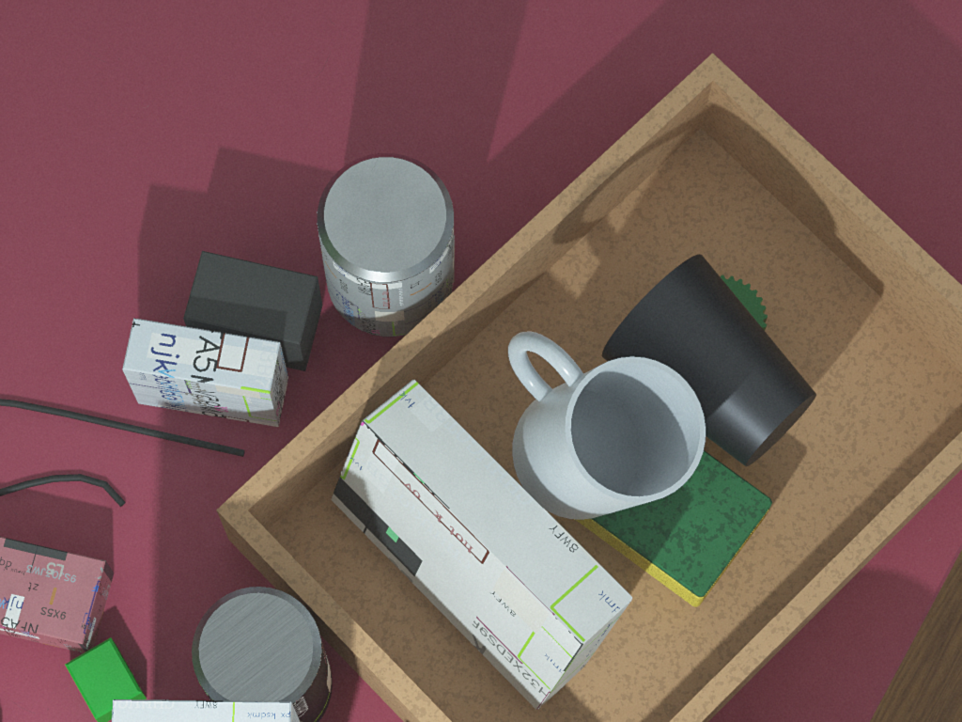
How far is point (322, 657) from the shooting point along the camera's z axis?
1285 millimetres

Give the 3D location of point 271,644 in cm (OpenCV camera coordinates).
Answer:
(-10.6, 14.4, 127.0)

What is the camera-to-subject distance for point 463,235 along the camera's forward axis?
1.461 meters

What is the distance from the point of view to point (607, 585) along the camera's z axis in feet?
4.278

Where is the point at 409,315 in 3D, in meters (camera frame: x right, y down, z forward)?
(-0.040, -0.026, 1.406)

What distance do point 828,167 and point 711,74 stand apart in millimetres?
85

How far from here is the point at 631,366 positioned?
4.222 feet

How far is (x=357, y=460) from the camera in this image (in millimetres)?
1348

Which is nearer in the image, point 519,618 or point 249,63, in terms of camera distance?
point 519,618

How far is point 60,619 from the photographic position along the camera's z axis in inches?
53.51

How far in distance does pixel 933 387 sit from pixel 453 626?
0.308 metres

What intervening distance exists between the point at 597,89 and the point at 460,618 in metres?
0.334

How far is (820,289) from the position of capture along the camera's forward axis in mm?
1451

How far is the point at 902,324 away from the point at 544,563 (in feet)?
0.933

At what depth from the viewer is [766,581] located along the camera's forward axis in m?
1.402

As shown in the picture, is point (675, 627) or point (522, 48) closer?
point (675, 627)
